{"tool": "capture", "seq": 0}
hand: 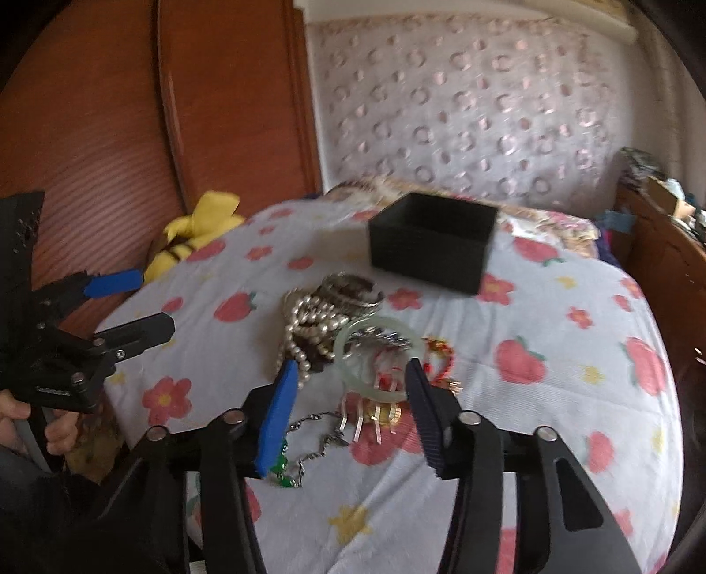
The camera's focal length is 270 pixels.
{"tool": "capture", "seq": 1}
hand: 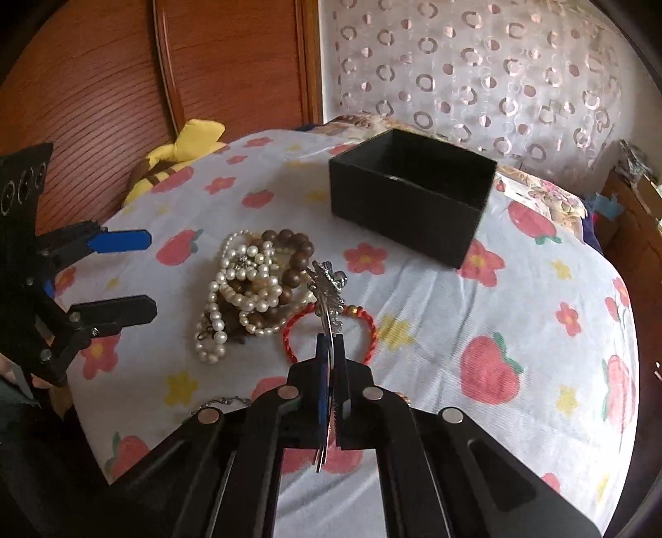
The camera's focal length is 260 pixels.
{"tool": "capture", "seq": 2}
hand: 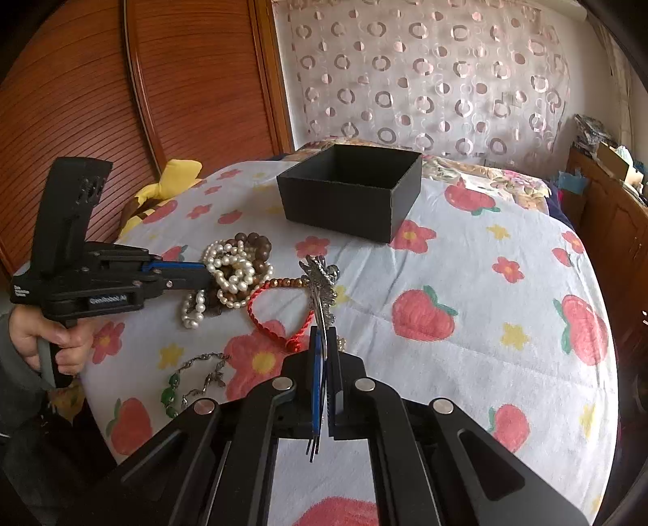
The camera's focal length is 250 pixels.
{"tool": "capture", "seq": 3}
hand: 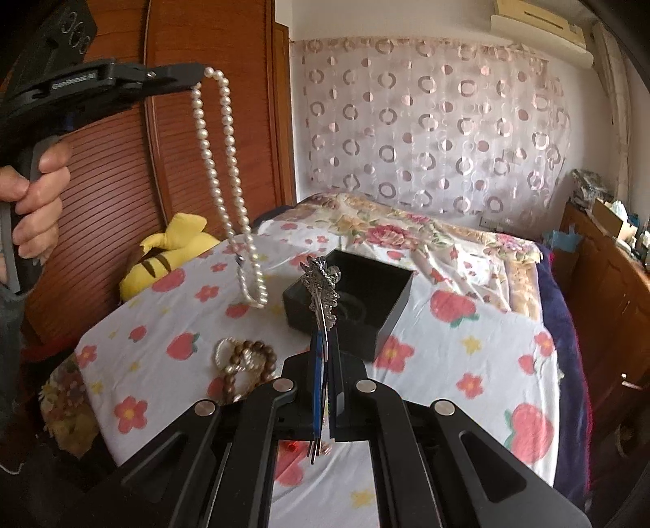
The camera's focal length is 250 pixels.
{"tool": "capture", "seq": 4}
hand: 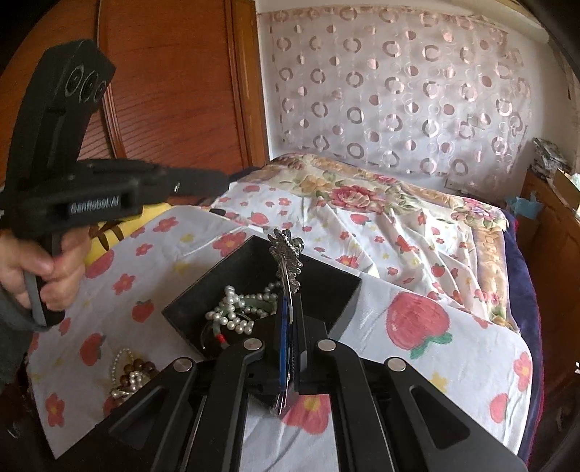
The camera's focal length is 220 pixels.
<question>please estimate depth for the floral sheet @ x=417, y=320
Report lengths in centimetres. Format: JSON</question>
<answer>{"result_cm": 20.2}</answer>
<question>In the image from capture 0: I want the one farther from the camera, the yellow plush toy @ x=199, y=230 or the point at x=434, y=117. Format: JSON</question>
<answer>{"result": "point at x=434, y=117"}</answer>
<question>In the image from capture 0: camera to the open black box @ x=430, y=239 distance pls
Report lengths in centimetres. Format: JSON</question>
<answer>{"result_cm": 24.3}</answer>
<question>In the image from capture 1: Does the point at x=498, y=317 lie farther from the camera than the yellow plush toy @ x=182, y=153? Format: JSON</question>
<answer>{"result": false}</answer>
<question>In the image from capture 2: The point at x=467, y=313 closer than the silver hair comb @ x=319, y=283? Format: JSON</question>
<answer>{"result": false}</answer>
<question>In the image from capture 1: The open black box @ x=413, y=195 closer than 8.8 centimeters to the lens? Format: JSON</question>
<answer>{"result": false}</answer>
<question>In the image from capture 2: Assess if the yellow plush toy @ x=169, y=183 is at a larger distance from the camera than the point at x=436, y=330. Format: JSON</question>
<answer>{"result": true}</answer>
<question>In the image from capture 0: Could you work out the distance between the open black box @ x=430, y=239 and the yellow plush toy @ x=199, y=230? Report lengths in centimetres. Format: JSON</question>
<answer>{"result_cm": 66.0}</answer>
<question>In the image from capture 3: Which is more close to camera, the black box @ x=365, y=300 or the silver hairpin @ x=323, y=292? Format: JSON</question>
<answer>{"result": "silver hairpin"}</answer>
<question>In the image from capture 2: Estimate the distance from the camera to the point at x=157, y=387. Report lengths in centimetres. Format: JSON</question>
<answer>{"result_cm": 14.4}</answer>
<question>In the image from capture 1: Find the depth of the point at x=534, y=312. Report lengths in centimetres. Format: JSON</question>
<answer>{"result_cm": 15.6}</answer>
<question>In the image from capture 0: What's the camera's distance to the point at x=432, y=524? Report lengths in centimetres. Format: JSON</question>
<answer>{"result_cm": 10.6}</answer>
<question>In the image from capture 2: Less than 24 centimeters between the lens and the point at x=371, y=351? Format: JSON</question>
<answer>{"result": true}</answer>
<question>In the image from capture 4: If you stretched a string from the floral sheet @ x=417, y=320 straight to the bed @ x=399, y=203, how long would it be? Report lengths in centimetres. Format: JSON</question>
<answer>{"result_cm": 82.3}</answer>
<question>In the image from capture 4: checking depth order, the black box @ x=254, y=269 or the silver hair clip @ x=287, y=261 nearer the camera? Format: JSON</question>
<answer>{"result": "silver hair clip"}</answer>
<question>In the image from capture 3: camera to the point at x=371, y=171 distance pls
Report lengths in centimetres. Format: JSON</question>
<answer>{"result_cm": 200.2}</answer>
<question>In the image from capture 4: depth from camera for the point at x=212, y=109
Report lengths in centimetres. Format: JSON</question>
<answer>{"result_cm": 92.1}</answer>
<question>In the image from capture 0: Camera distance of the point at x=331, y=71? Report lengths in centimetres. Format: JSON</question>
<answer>{"result_cm": 165.8}</answer>
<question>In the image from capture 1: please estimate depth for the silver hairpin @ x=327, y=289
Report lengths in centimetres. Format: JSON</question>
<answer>{"result_cm": 12.9}</answer>
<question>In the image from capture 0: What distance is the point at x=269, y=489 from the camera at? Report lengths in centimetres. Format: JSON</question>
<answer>{"result_cm": 13.0}</answer>
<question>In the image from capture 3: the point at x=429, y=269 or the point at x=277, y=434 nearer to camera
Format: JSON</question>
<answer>{"result": "point at x=277, y=434"}</answer>
